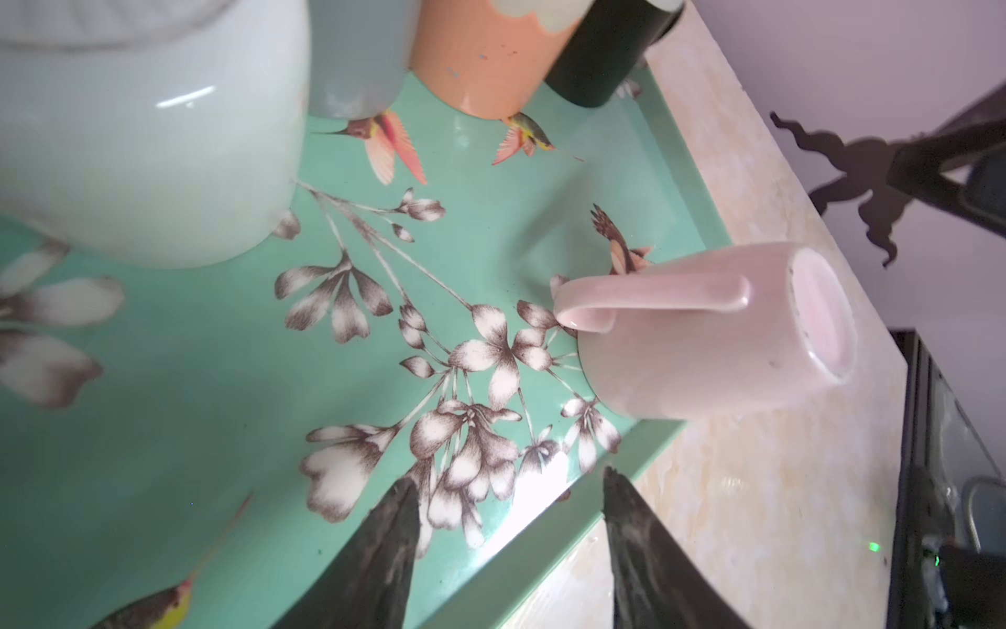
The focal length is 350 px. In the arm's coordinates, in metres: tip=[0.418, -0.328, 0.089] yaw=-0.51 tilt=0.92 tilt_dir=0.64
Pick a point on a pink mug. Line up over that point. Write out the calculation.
Pink mug: at (724, 331)
Where the gripper would land: (433, 477)
Error right in the picture: about 0.091 m
Error up in the picture: about 0.052 m
Picture right, in the arm's axes = (cos(yaw), sin(yaw)) = (cos(-0.51), sin(-0.51)) = (0.873, -0.488)
Picture up, in the arm's axes = (-sin(yaw), cos(yaw)) = (0.488, 0.873)
Move = error right * picture right + error up * picture up = 0.091 * (0.873, -0.488) + 0.052 * (0.488, 0.873) = (0.105, 0.001) m
Target = tip + move = (0.418, -0.328) + (0.105, 0.001) = (0.523, -0.327) m
Length of the move = sqrt(0.105^2 + 0.001^2) = 0.105 m
Already lined up (within 0.02 m)? 0.105 >= 0.02, so no
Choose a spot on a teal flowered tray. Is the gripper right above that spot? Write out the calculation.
Teal flowered tray: at (375, 337)
Where the gripper would land: (433, 477)
Error right in the picture: about -0.031 m
Error up in the picture: about 0.055 m
Picture right, in the arm's axes = (cos(yaw), sin(yaw)) = (cos(-0.51), sin(-0.51)) = (0.873, -0.488)
Picture up, in the arm's axes = (-sin(yaw), cos(yaw)) = (0.488, 0.873)
Move = error right * picture right + error up * picture up = -0.031 * (0.873, -0.488) + 0.055 * (0.488, 0.873) = (0.000, 0.063) m
Target = tip + move = (0.418, -0.328) + (0.000, 0.063) = (0.418, -0.265) m
Length of the move = sqrt(0.000^2 + 0.063^2) = 0.063 m
Lined up (within 0.02 m)? 0.063 >= 0.02, so no
